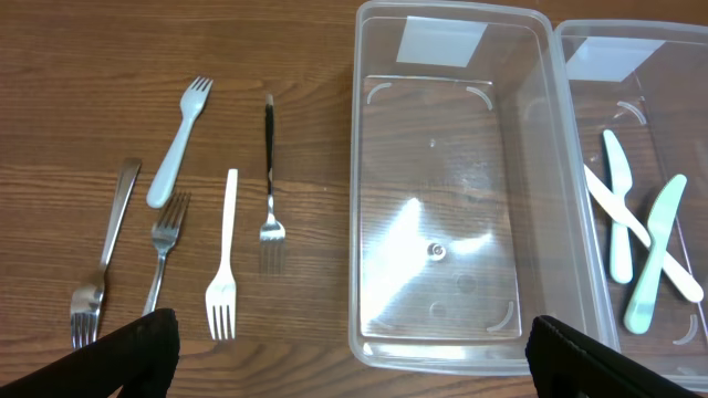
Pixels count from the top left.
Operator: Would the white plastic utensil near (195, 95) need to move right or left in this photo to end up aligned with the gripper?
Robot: Right.
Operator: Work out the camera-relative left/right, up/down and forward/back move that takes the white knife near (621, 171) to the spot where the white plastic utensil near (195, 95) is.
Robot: Left: 47.1 cm, then up: 8.5 cm, then forward: 0.3 cm.
